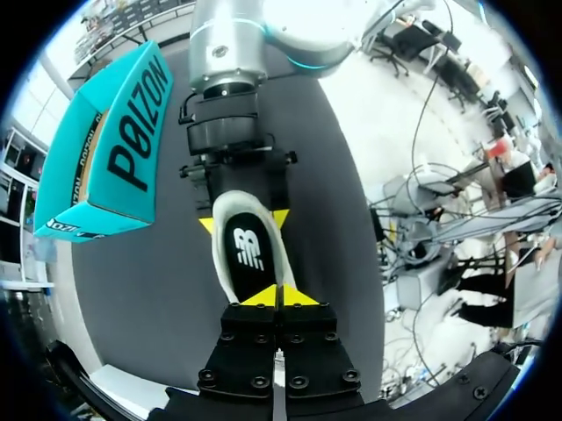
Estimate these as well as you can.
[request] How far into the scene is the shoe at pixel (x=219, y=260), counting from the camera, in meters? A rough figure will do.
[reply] Approximately 0.20m
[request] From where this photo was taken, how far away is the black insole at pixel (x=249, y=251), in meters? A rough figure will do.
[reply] Approximately 0.23m
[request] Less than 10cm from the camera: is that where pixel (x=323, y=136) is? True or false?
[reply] False
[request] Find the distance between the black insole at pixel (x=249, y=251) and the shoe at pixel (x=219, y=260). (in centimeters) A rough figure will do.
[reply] Approximately 5cm
